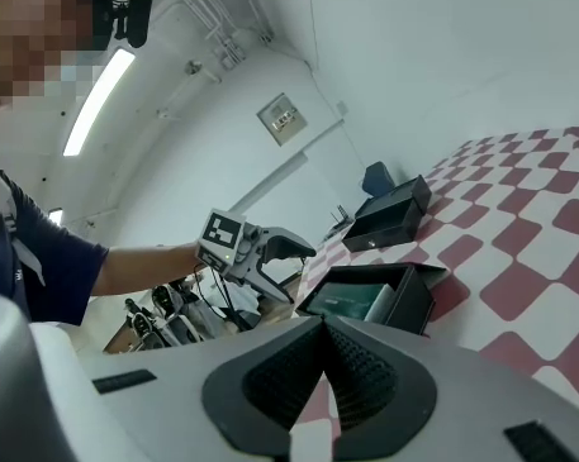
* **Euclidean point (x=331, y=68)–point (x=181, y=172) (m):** 2.40
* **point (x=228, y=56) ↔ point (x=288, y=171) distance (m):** 1.70
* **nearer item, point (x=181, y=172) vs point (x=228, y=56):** point (x=228, y=56)
